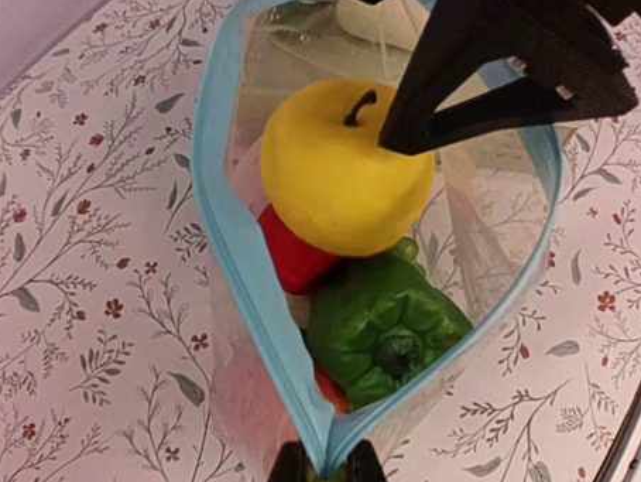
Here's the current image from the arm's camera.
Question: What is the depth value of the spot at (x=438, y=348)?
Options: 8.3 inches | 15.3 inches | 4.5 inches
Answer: 8.3 inches

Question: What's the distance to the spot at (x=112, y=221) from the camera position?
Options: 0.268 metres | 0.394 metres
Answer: 0.394 metres

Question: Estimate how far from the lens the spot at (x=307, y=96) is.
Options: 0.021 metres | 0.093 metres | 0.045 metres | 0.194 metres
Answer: 0.194 metres

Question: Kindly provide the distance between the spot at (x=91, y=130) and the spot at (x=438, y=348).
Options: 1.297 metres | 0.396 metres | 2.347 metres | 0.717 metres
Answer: 0.396 metres

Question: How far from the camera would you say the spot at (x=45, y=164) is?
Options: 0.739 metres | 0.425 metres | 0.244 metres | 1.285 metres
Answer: 0.425 metres

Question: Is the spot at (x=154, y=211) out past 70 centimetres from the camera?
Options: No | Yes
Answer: No

